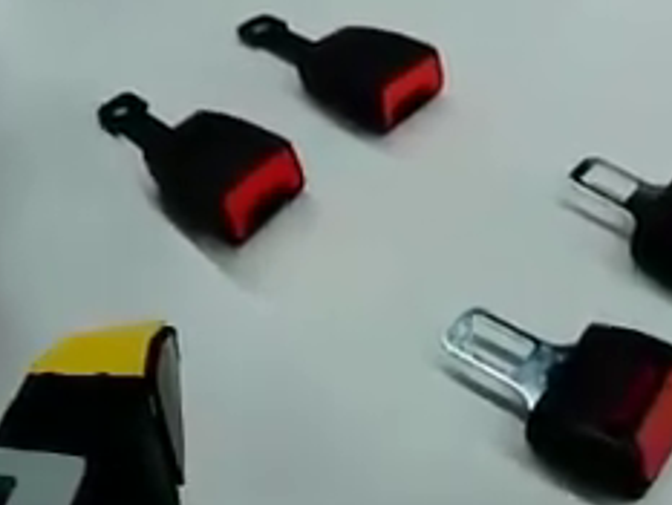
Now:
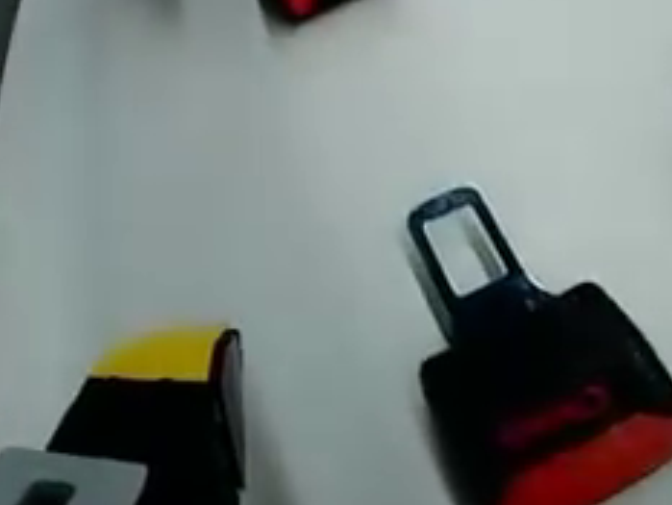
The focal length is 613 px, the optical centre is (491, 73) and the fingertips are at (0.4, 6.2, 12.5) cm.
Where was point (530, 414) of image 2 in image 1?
[620, 400]
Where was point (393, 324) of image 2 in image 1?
[457, 421]
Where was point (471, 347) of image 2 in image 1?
[557, 383]
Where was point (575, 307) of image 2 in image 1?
[596, 337]
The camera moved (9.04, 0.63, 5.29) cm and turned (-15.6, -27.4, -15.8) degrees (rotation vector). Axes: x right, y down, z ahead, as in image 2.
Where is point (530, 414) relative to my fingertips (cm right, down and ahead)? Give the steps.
In image 1: (620, 400)
Lens distortion: large, but it mostly cancels out here
Without the rotation = (620, 400) rotated by (15.6, 27.4, 15.8) degrees = (857, 316)
Disparity in x = 857 - 530 = 327 px
Pixels from centre = 857 - 491 = 366 px
Depth = (focal length * move right - pixels from centre * move ahead) / disparity = (613 * 9.04 - 366 * 5.29) / 327 = (5541.52 - 1936.14) / 327 = 3605.38 / 327 = 11.0 cm
Right of the camera ~ 0.8 cm
Down from the camera ~ 6.9 cm
From the fingertips = (right, down, depth) - fingertips = (0.8, 6.9, 11.0) - (0.4, 6.2, 12.5) = (0.4, 0.7, -1.5) cm
Between the fingers? yes
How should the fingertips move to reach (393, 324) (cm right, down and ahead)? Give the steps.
In image 1: (457, 421)
Lens distortion: large, but it mostly cancels out here
Without the rotation = (457, 421) rotated by (15.6, 27.4, 15.8) degrees = (680, 257)
Disparity in x = 680 - 393 = 287 px
Pixels from centre = 680 - 491 = 189 px
Depth = (focal length * move right - pixels from centre * move ahead) / disparity = (613 * 9.04 - 189 * 5.29) / 287 = (5541.52 - 999.81) / 287 = 4541.71 / 287 = 15.8 cm
Right of the camera ~ -2.7 cm
Down from the camera ~ 7.0 cm
From the fingertips = (right, down, depth) - fingertips = (-2.7, 7.0, 15.8) - (0.4, 6.2, 12.5) = (-3.1, 0.8, 3.3) cm
Between the fingers? no
